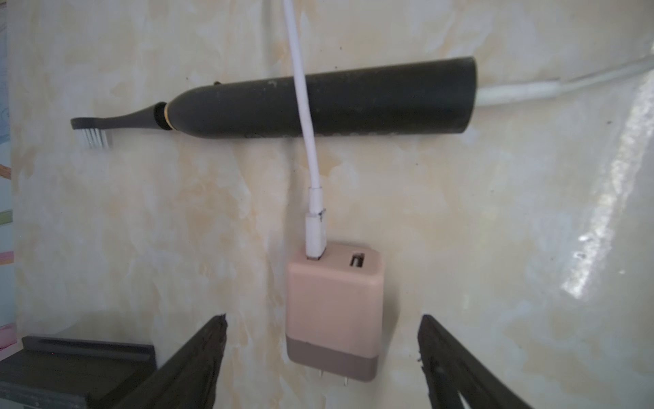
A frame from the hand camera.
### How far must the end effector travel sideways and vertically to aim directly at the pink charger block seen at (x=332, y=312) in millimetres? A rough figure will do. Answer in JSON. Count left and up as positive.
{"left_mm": -3, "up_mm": 9}

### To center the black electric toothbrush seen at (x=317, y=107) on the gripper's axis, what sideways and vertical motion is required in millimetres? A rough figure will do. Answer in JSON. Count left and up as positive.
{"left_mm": 2, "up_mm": 78}

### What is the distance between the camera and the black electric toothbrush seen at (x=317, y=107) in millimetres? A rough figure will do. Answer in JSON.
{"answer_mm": 90}

